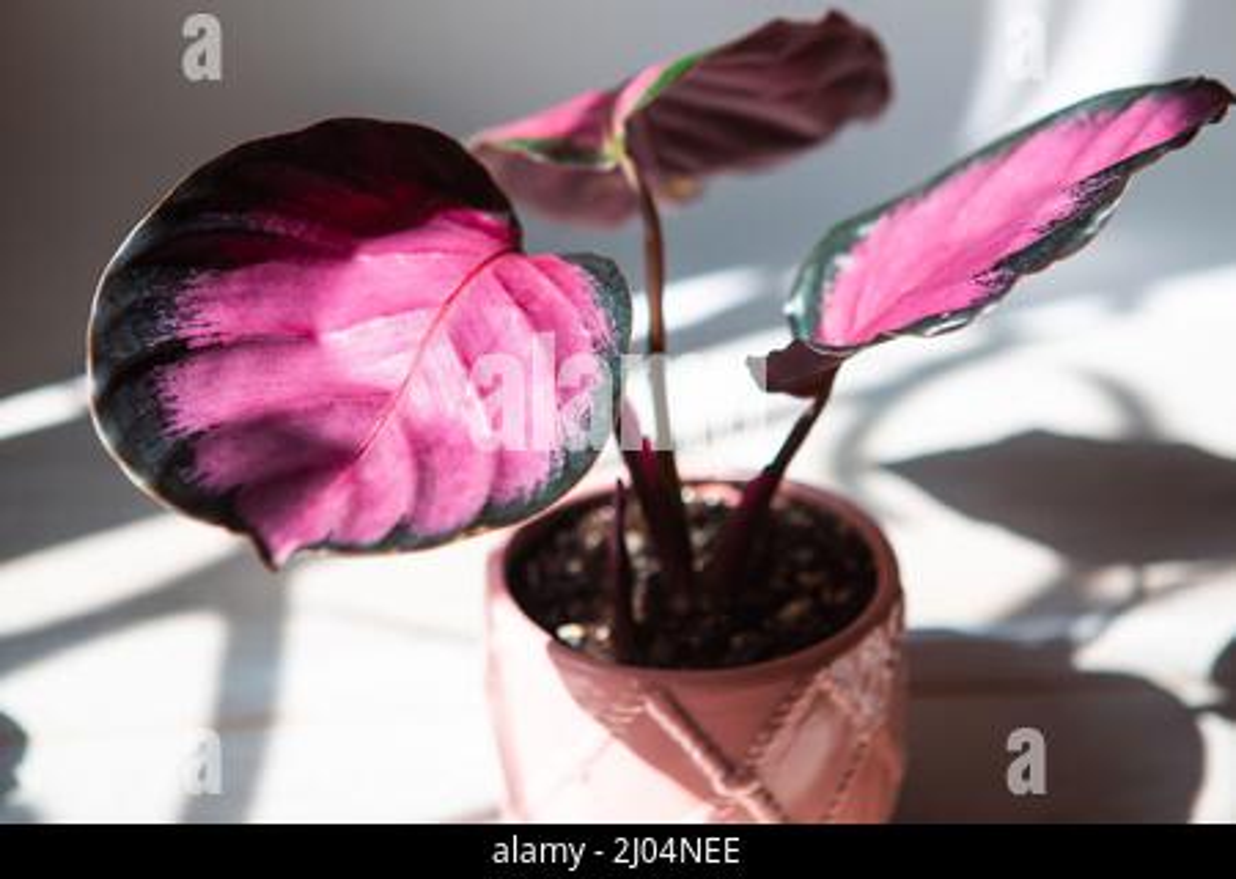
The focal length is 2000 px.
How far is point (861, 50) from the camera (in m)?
0.653
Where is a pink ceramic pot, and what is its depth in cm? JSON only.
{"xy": [701, 715], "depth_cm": 56.5}
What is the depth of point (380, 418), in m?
0.492
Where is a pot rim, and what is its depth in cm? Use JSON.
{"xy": [712, 674], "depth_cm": 56.3}
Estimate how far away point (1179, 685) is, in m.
0.748
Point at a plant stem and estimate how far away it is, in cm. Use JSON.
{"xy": [666, 460], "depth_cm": 58.9}
